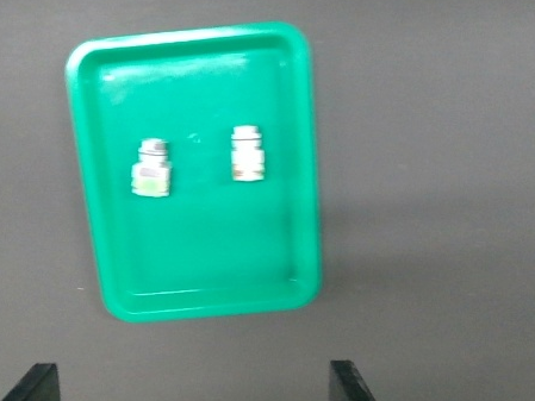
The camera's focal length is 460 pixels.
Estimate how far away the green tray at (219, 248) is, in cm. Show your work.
True span: about 33.1 cm
Edges: (184, 31), (213, 315)
Apparent span = sqrt((213 - 184)^2 + (315 - 31)^2) = 285 px
Depth = focal length * true span / apparent span = 460 * 33.1 / 285 = 53.4 cm
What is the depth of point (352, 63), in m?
0.53
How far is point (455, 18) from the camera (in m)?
0.51
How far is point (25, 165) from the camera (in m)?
0.55
